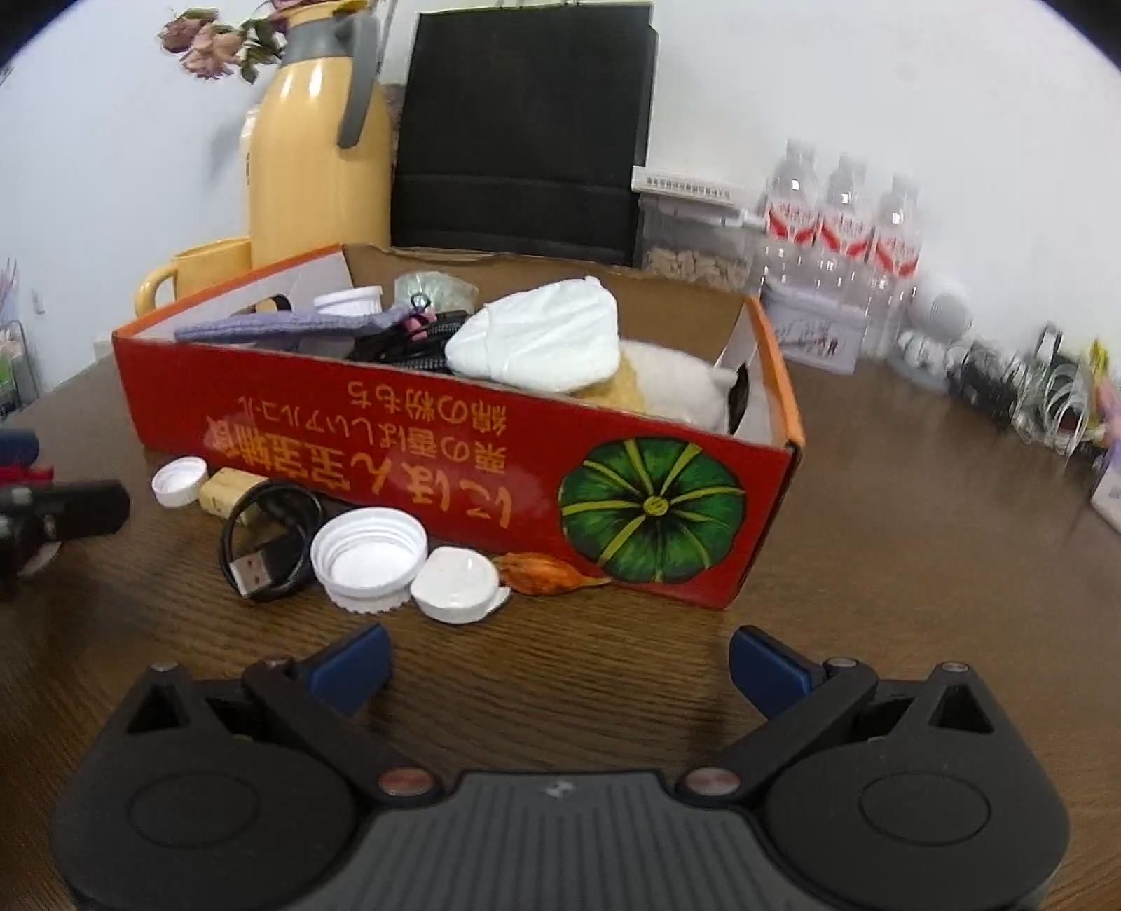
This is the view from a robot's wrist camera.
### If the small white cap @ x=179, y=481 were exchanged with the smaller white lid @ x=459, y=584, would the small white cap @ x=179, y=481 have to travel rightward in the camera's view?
yes

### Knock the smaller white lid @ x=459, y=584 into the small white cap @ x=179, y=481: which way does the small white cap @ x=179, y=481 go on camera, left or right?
left

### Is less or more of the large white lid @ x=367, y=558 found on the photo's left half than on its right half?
more

